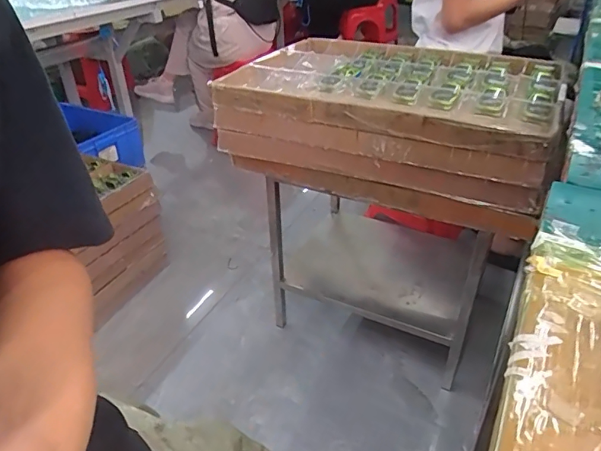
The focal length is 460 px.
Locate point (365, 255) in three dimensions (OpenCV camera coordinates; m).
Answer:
(0.198, 0.091, 1.404)

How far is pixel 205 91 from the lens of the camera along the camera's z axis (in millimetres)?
2239

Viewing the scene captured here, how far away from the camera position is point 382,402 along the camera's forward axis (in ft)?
3.614

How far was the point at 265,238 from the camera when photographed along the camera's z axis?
5.475 ft

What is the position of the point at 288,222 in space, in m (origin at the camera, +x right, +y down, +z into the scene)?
(-0.041, -0.009, 1.615)

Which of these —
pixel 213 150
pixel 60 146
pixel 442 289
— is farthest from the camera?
pixel 213 150

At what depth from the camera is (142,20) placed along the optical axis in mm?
1697

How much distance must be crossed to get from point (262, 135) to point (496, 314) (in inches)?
35.28

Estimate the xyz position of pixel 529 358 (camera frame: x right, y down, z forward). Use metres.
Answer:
(0.113, 0.066, 0.228)

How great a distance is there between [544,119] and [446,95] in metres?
0.181

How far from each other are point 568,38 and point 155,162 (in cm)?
212.5

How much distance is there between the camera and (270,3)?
6.151ft

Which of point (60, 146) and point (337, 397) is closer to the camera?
point (60, 146)

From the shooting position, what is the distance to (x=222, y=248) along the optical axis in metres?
1.588

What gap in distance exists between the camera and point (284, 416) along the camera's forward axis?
1.091 meters

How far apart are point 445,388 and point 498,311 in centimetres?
34.2

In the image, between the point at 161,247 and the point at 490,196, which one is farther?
the point at 161,247

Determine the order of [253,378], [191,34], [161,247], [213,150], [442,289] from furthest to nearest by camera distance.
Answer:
[213,150], [191,34], [161,247], [442,289], [253,378]

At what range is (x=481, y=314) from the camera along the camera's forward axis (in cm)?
135.1

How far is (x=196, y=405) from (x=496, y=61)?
1086 mm

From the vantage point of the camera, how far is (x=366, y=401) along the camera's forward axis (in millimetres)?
1103

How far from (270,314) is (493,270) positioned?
0.733m

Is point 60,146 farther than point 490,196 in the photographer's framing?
No
